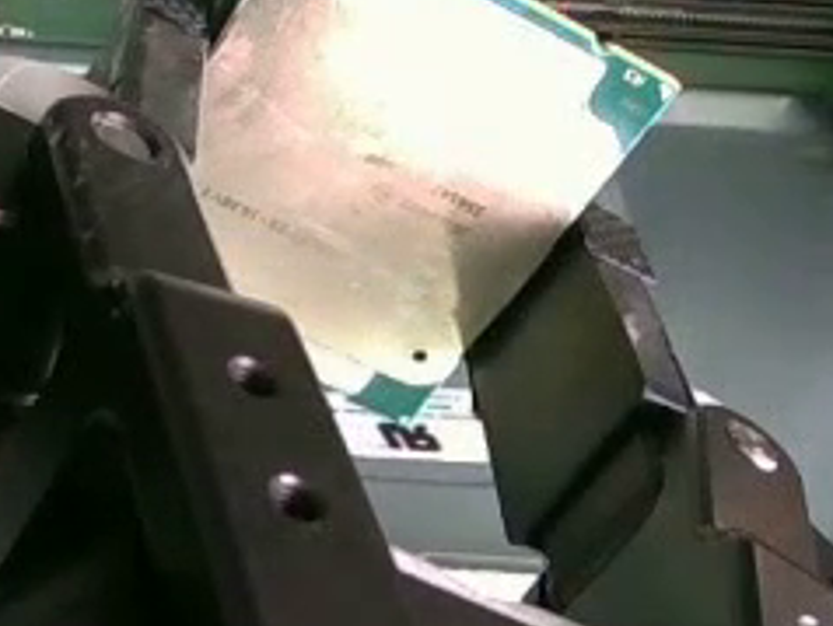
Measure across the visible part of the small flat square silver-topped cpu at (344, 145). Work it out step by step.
Real size ≈ 4.2 cm
Edge pixels: (204, 68), (544, 256)
Size in the image = √((544 - 204)² + (256 - 68)²) = 389 px
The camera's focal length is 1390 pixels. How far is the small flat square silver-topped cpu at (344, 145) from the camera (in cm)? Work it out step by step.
Distance = focal length · real size / size in the image = 1390 · 4.2 / 389 = 15.0 cm
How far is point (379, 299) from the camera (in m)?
0.153
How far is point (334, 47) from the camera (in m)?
0.140
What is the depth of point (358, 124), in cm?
14.3
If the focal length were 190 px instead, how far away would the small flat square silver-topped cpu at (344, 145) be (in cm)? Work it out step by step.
Distance = focal length · real size / size in the image = 190 · 4.2 / 389 = 2.1 cm
